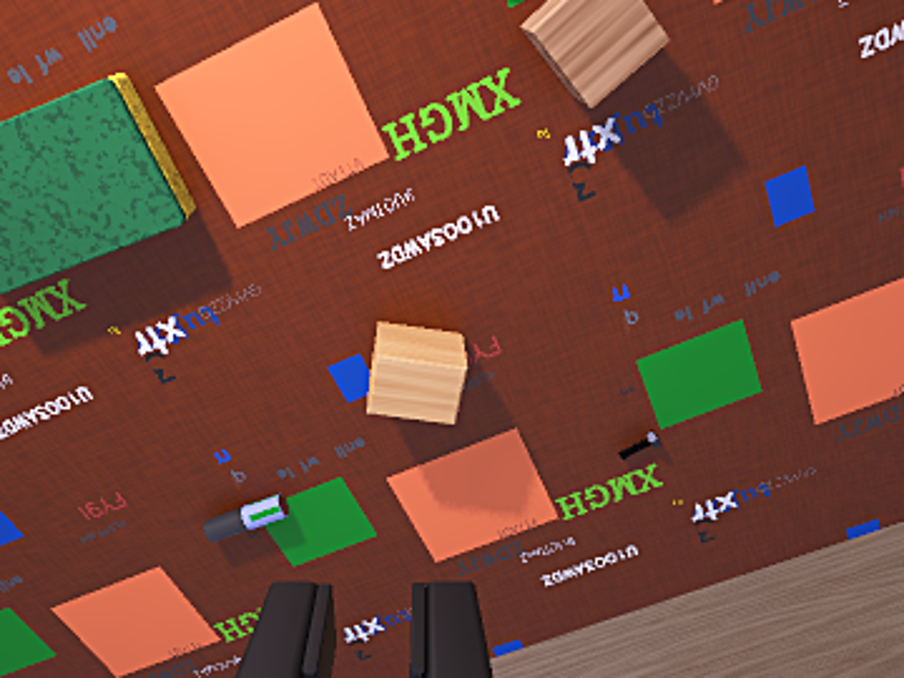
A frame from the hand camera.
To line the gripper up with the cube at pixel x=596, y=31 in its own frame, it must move three inches up.
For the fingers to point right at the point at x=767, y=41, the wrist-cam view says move up.
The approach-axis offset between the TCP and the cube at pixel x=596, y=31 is nine inches.
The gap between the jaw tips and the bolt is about thirteen inches.
